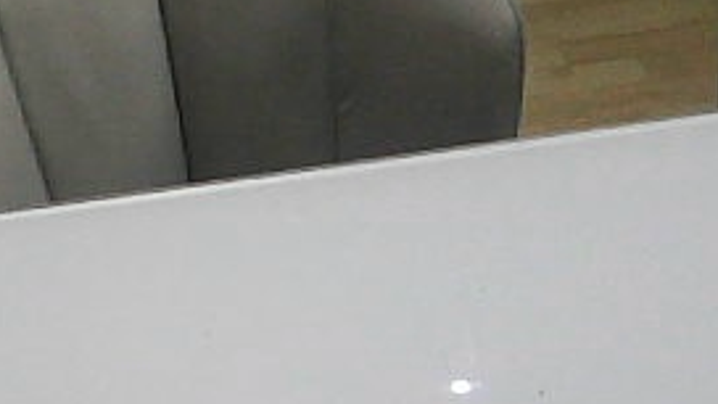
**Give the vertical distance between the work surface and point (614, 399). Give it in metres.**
0.000 metres

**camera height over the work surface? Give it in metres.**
0.365 metres

